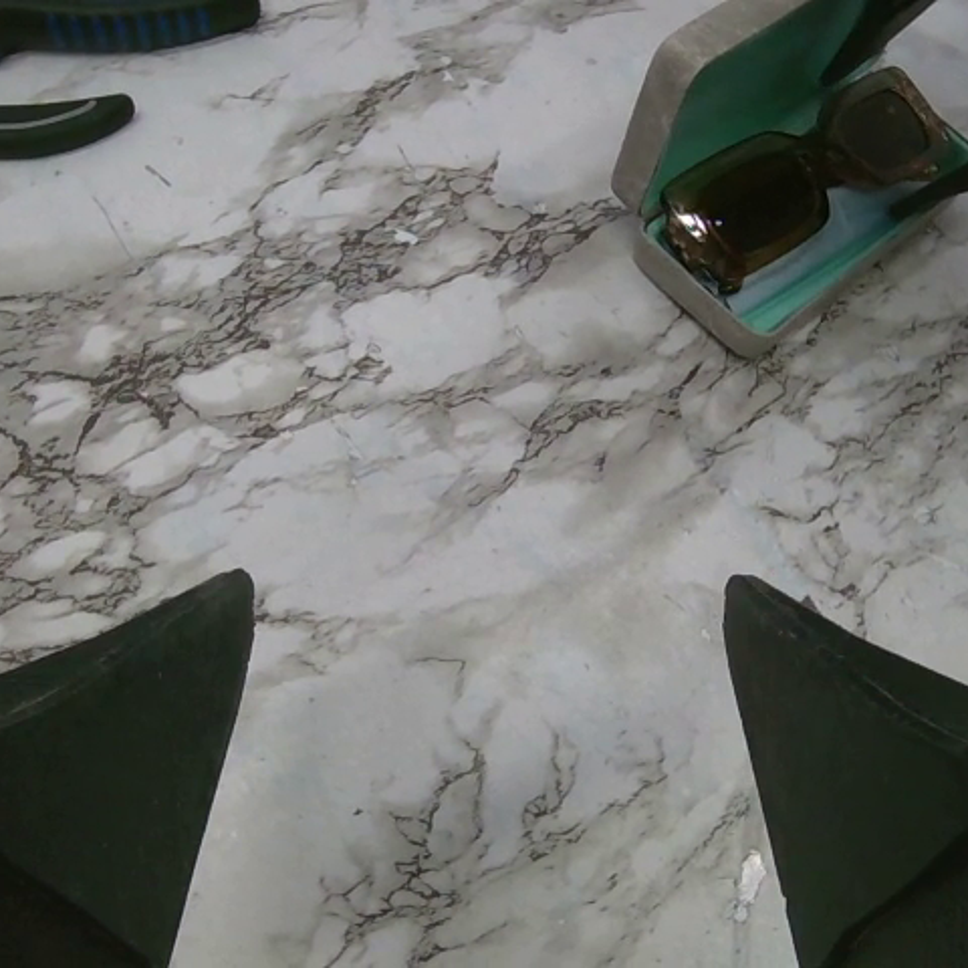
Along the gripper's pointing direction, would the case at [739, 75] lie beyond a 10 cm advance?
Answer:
yes
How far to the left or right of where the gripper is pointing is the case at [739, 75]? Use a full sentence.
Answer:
The side-to-side move that centers the gripper on the case at [739, 75] is 8.1 cm right.
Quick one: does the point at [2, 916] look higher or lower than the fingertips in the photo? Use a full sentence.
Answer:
In the photo, the point at [2, 916] appears lower than the fingertips.
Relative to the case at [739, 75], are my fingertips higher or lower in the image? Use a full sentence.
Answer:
The fingertips are lower in the image.
